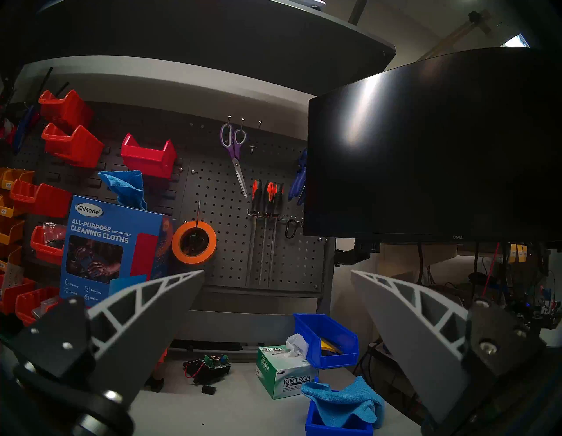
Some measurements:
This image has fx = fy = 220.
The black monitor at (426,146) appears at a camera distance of 13.5 in.
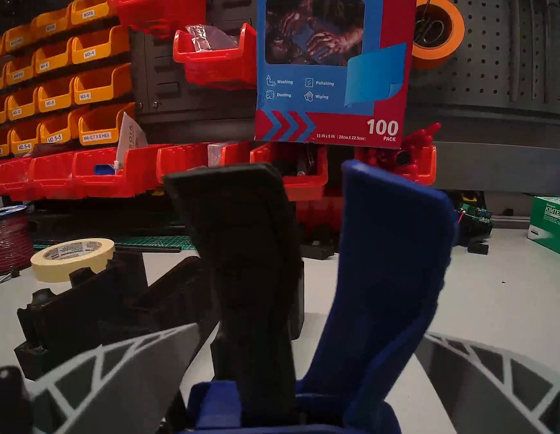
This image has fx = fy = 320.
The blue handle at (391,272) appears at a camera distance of 2.8 in.
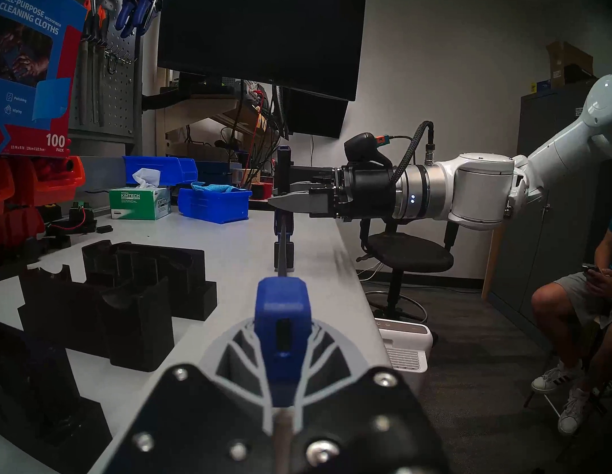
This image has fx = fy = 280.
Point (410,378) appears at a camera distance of 38.1 in.
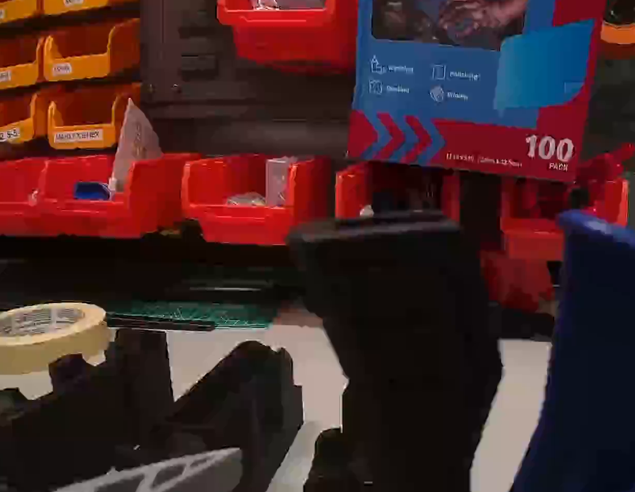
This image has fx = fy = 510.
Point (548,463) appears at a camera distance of 3.1 in.
